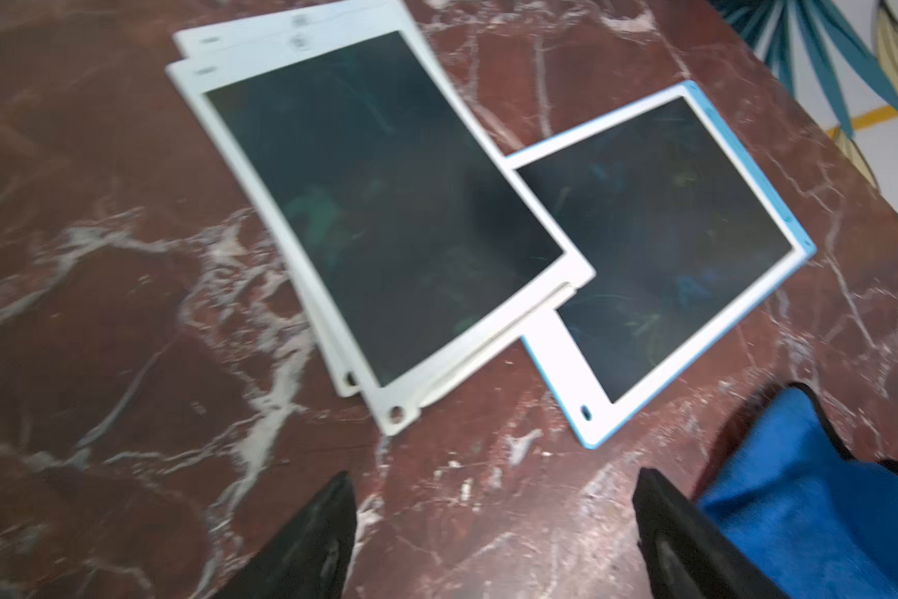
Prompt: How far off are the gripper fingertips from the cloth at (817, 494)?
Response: Roughly 244 mm.

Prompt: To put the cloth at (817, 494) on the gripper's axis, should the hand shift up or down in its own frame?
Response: Down.

